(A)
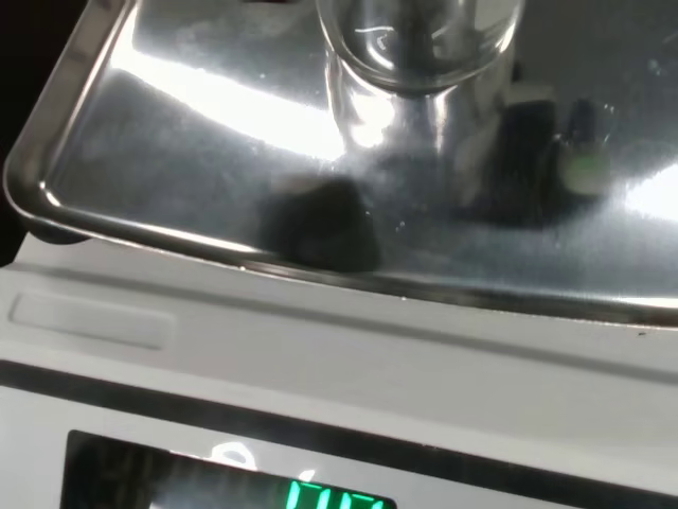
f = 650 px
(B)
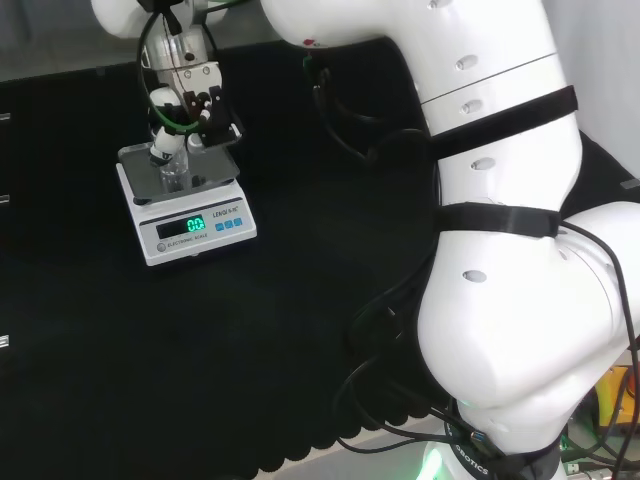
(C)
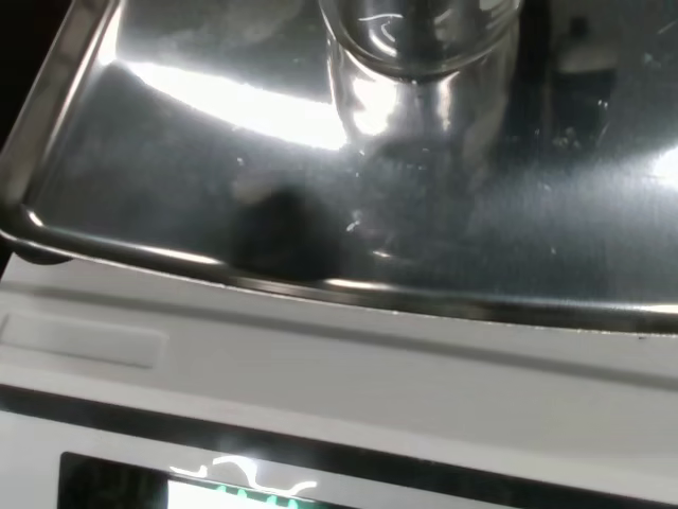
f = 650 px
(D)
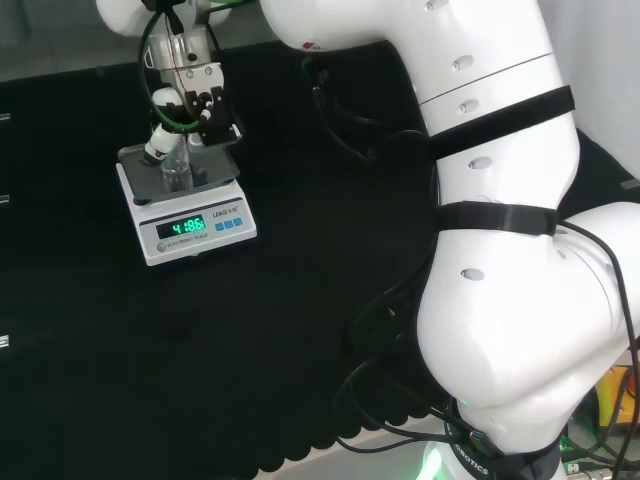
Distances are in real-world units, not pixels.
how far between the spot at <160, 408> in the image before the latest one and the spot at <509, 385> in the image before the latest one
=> 74 millimetres
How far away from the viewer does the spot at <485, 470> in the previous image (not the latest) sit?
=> 129 millimetres
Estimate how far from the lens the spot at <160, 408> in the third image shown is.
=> 139 millimetres
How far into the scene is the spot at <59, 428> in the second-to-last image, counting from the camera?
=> 141 millimetres
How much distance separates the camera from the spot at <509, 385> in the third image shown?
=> 135 millimetres
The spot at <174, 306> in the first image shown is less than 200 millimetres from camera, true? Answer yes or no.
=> yes
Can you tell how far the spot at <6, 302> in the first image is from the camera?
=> 151 millimetres
